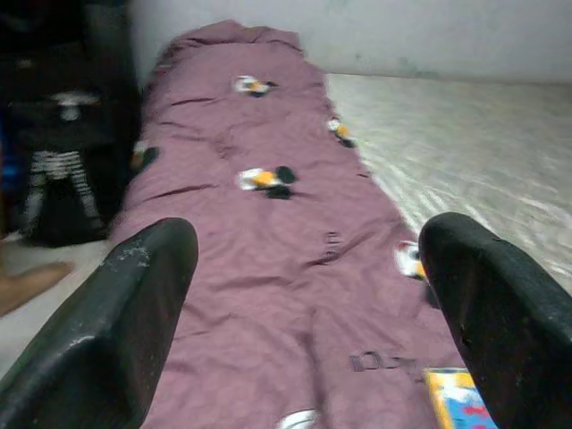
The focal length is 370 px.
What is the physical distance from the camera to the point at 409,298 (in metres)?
0.50

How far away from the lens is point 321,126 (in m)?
0.88

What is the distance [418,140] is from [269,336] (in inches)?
27.93

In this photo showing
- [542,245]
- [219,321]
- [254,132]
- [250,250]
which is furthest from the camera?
[254,132]

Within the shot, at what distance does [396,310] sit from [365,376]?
140mm

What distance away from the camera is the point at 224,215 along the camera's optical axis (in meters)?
0.61

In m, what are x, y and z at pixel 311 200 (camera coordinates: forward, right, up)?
(0.662, 0.040, 0.023)

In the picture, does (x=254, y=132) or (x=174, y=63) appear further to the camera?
(x=174, y=63)

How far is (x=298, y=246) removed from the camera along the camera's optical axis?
0.56 metres

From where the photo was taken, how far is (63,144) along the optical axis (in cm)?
92.1

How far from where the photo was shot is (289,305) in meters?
0.47

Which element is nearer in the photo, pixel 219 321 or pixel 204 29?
pixel 219 321

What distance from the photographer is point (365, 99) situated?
3.730 ft

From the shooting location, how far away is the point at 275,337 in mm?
424

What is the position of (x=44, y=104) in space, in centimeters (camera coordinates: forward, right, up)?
(90.6, -61.0, 27.2)

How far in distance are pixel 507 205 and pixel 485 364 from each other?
79.0 centimetres

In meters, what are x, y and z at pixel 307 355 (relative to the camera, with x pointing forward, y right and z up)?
(0.402, 0.020, -0.157)

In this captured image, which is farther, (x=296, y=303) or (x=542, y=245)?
(x=542, y=245)

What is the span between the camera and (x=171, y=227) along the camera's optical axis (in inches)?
3.46

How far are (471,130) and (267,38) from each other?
0.68 meters

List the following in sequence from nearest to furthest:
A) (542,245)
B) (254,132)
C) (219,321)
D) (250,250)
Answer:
(219,321) < (250,250) < (542,245) < (254,132)

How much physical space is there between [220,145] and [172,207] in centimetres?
22.0

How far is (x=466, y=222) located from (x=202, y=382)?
1.194 feet
